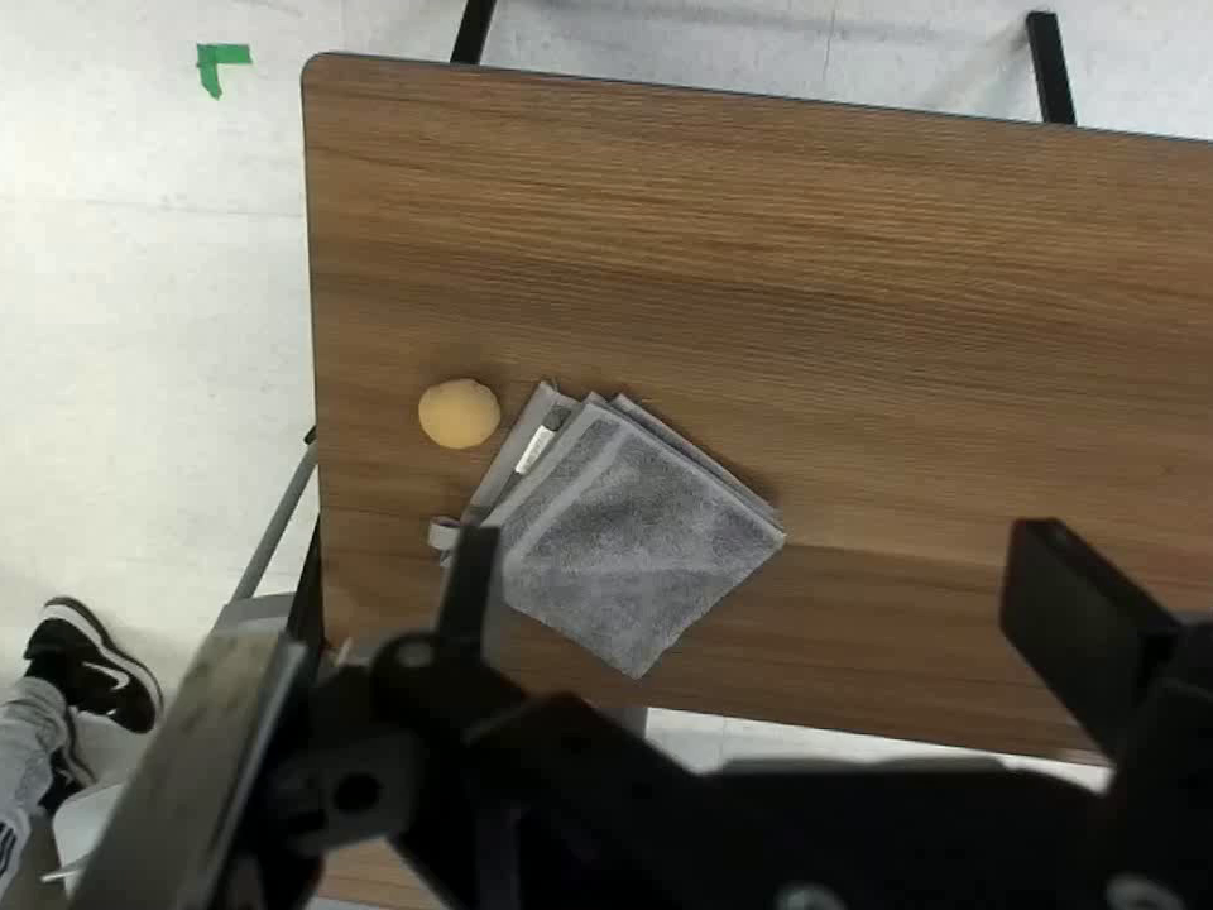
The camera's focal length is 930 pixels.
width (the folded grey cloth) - 6.5 inches
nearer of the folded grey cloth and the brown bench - the brown bench
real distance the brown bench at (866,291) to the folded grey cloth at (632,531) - 8.8 inches
